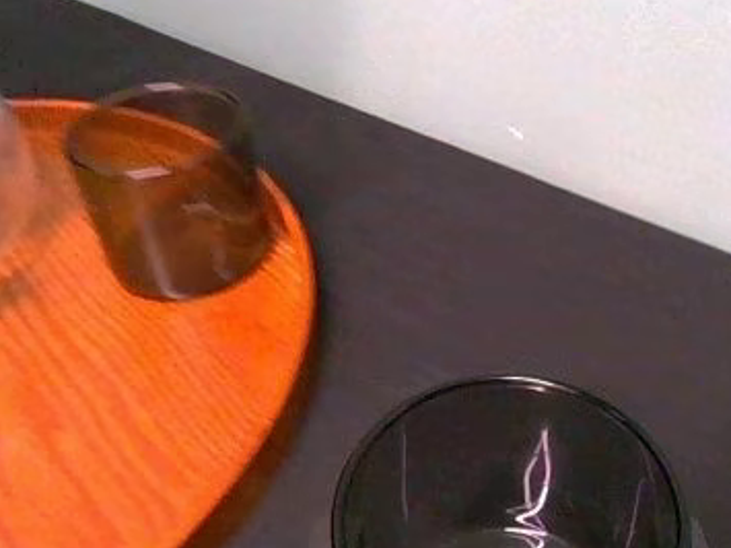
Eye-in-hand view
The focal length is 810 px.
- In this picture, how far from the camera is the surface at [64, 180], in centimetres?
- Around 41.3 centimetres.
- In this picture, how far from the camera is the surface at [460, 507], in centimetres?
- I'd say 19.4 centimetres.
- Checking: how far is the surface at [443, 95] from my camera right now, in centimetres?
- Close to 42.5 centimetres.
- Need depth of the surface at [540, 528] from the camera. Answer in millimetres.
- It's about 194 millimetres away.
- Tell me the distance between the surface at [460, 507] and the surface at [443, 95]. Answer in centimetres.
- Estimated: 27.6 centimetres.
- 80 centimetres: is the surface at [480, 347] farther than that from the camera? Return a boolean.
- false
